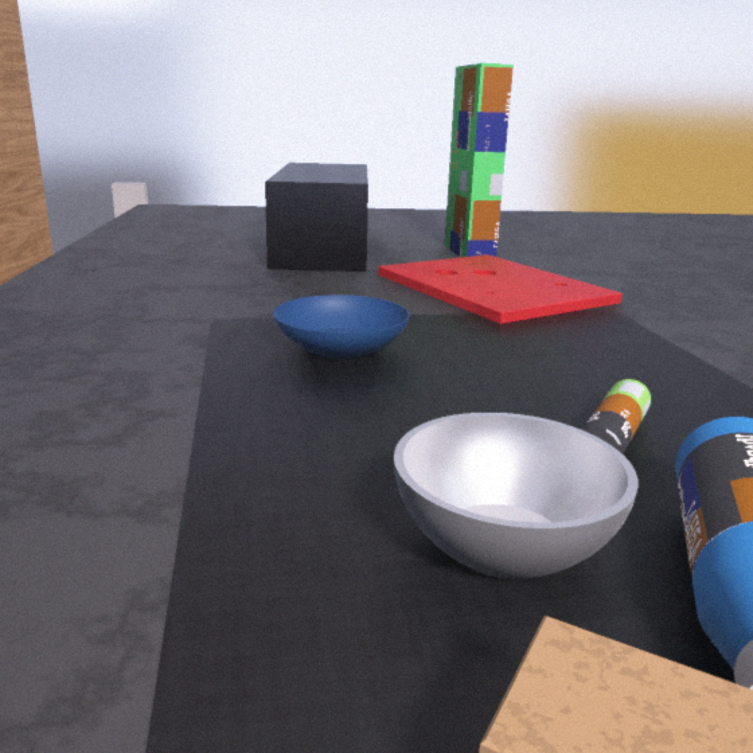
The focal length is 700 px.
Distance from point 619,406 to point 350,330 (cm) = 21.0
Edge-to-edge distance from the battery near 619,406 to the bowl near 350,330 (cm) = 13.3
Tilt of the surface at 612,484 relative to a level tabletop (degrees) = 73
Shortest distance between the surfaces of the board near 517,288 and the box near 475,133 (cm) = 0.8
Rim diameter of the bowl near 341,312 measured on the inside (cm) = 8.7
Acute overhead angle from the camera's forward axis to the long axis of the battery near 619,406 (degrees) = 29
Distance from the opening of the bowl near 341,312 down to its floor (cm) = 2.0
